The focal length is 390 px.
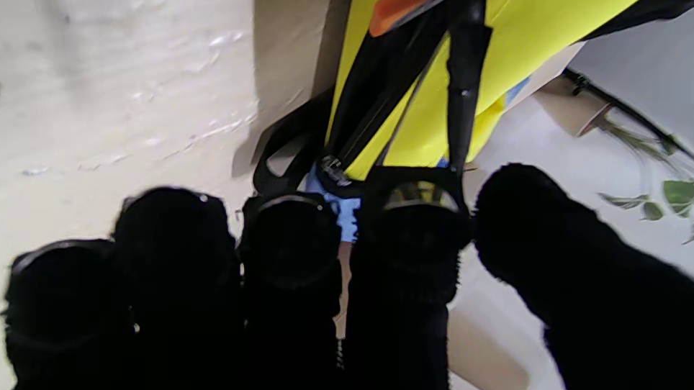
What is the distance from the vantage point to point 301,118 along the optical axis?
0.236 metres

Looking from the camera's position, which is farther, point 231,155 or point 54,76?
point 231,155

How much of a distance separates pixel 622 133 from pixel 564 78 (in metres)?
0.189

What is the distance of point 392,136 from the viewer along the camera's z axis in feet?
0.621

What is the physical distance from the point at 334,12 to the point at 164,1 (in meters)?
0.090

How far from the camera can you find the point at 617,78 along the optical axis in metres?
1.001

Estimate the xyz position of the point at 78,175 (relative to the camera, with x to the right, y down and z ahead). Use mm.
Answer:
(-108, -8, 149)

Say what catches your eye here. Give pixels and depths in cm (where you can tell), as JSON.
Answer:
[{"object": "slider", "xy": [333, 170], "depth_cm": 21.6}, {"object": "black pull strap", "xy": [465, 62]}]

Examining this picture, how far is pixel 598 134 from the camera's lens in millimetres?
913

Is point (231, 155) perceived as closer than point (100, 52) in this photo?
No

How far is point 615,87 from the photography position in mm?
999

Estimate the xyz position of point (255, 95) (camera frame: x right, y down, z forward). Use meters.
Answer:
(-0.046, -0.050, 0.192)

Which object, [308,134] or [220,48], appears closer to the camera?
[220,48]

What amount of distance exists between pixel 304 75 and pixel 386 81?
0.056 m

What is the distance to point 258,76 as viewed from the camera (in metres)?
0.184

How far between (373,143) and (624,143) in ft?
3.040

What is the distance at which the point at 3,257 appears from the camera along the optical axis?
15.0cm

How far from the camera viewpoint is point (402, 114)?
0.181 m
